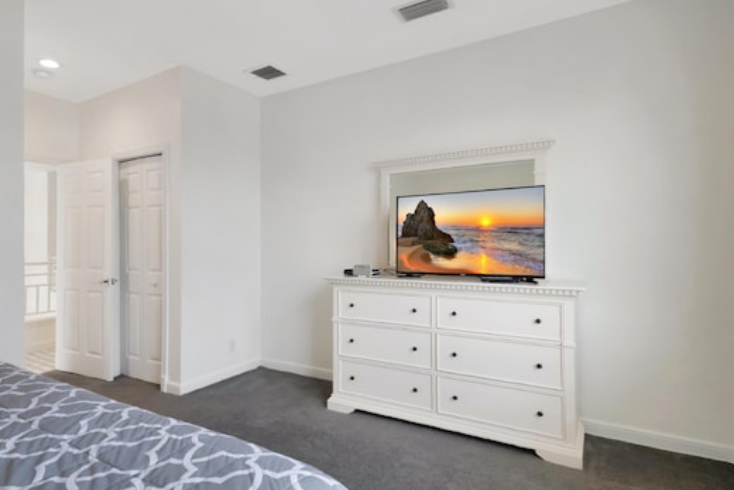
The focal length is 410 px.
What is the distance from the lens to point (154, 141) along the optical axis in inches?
135

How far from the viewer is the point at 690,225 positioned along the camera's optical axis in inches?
98.8

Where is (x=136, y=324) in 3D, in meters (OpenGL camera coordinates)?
(-2.17, -0.74, -3.74)

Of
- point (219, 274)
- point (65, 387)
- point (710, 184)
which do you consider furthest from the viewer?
point (219, 274)

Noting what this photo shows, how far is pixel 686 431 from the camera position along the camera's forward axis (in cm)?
254

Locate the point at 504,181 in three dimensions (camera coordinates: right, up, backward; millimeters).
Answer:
(957, 451, -2959)

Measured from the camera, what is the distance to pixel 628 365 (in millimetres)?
2664

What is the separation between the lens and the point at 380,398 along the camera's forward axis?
9.66 ft

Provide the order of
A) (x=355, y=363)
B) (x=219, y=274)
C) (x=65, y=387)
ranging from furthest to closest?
(x=219, y=274) → (x=355, y=363) → (x=65, y=387)

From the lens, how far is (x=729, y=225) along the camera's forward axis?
2.43 metres

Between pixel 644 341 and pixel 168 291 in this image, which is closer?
pixel 644 341

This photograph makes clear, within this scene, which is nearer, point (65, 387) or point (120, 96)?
point (65, 387)

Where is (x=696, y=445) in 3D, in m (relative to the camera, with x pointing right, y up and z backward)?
(1.86, -1.13, -2.51)

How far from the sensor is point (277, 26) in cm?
276

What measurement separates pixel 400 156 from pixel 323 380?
82.4 inches

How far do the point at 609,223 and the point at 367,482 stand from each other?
82.5 inches

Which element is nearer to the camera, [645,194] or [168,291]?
[645,194]

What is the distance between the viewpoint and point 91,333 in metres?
3.72

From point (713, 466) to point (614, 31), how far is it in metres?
2.57

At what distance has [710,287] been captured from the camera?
8.12 feet

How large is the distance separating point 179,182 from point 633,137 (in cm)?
325

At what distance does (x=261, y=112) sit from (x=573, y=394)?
3.52 m

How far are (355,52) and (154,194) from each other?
214 centimetres
